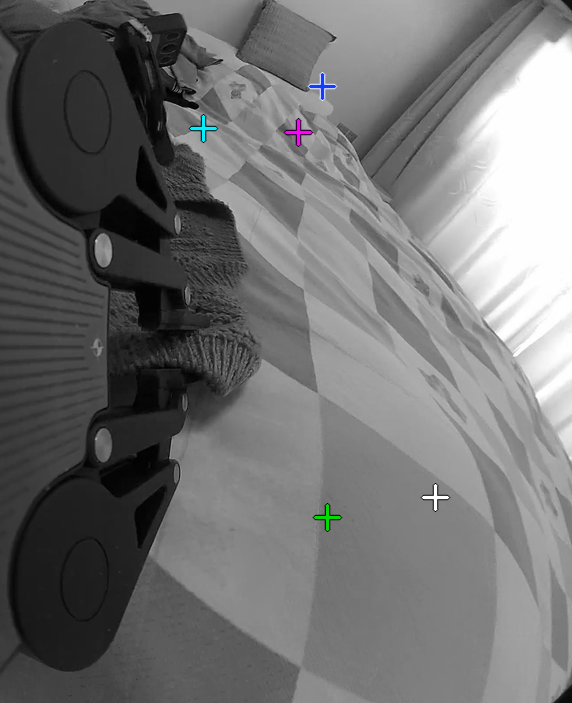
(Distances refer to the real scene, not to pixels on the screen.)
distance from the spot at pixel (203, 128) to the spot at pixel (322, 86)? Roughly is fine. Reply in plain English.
The distance separating the spot at pixel (203, 128) and the spot at pixel (322, 86) is roughly 142 cm.
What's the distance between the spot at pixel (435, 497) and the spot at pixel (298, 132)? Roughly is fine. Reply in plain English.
The direct distance between the spot at pixel (435, 497) and the spot at pixel (298, 132) works out to 103 cm.
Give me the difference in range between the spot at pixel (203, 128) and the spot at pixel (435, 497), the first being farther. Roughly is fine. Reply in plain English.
From the viewpoint, the spot at pixel (203, 128) is farther than the spot at pixel (435, 497) by approximately 35 cm.
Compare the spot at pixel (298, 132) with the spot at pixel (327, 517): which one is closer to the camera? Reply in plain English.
Comparing the spot at pixel (298, 132) and the spot at pixel (327, 517), the smaller distance from the camera belongs to the spot at pixel (327, 517).
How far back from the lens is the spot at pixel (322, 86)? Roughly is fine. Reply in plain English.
The spot at pixel (322, 86) is at a depth of 136 cm.
